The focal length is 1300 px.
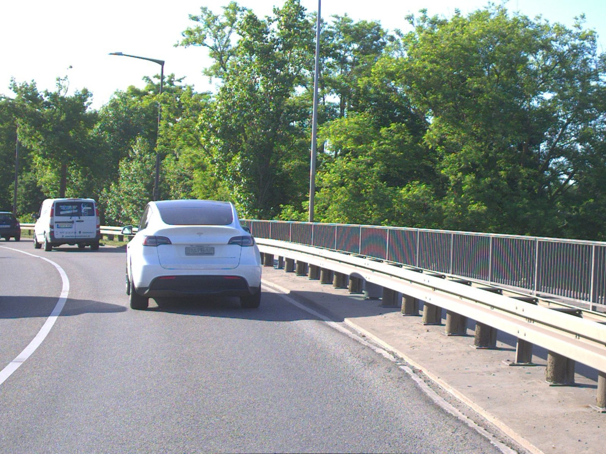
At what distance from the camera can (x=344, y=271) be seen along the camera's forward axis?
23.7 meters

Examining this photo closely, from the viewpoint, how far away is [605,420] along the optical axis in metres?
8.91

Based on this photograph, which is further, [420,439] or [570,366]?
[570,366]

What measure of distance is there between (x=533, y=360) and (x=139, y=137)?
67.2 m

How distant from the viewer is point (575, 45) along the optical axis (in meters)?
40.8

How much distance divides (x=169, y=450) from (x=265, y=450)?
0.60m

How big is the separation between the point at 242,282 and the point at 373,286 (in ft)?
11.3

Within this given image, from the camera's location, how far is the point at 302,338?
1536 cm

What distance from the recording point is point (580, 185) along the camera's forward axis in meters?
45.7

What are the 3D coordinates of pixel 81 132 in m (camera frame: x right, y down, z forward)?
(-10.99, -4.65, 64.43)

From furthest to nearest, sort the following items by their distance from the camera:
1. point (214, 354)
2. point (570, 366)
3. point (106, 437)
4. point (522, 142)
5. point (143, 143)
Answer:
point (143, 143), point (522, 142), point (214, 354), point (570, 366), point (106, 437)

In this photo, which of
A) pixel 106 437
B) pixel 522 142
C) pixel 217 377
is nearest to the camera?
pixel 106 437

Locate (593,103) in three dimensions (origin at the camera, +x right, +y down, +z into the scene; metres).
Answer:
(8.77, -3.70, 39.12)

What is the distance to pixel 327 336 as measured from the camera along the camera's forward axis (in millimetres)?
15304

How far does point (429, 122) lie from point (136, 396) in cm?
3593

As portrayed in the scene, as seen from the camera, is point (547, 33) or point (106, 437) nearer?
point (106, 437)

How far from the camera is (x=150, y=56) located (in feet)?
202

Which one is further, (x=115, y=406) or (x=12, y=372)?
(x=12, y=372)

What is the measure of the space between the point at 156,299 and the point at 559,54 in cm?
2728

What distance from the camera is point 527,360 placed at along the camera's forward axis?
38.7 feet

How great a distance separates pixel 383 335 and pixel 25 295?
9191 millimetres

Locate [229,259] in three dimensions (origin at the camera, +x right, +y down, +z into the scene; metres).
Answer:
(-1.02, 0.45, 18.07)

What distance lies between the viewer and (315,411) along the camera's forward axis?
9.87 metres
